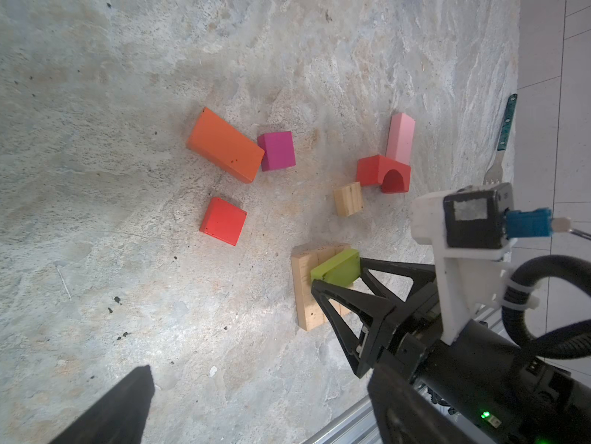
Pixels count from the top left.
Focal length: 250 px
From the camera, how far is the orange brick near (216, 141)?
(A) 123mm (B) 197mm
(B) 197mm
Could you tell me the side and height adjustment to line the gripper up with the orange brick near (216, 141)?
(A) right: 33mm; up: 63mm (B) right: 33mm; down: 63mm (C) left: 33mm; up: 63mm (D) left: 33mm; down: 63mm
(C) left: 33mm; up: 63mm
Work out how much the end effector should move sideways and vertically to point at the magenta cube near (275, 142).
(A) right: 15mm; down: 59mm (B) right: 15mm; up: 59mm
(B) right: 15mm; up: 59mm
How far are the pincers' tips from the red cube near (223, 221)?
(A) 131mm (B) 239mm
(A) 131mm
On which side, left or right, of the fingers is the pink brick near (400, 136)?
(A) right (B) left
(A) right
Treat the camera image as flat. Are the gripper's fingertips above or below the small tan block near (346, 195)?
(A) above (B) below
(B) below
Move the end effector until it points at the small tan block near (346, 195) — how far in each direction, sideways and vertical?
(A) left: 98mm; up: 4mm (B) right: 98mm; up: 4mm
(B) right: 98mm; up: 4mm
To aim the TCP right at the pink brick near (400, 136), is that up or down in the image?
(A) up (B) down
(A) up
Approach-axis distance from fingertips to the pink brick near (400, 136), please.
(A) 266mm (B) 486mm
(A) 266mm
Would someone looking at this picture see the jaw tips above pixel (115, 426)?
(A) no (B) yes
(B) yes
